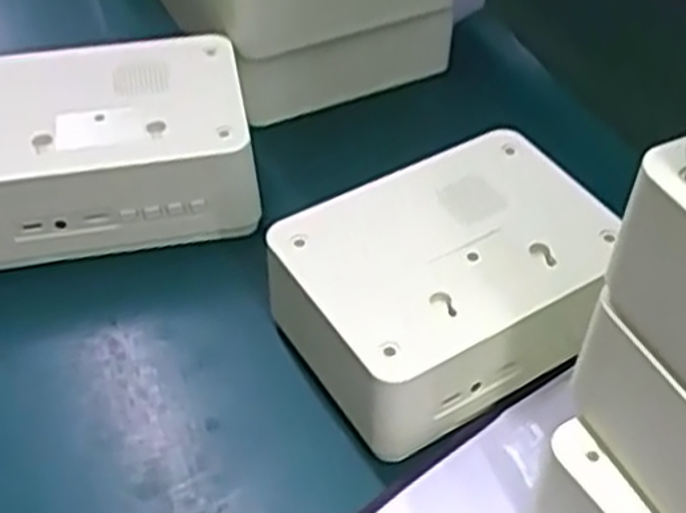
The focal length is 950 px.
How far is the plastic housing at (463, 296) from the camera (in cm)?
42.8
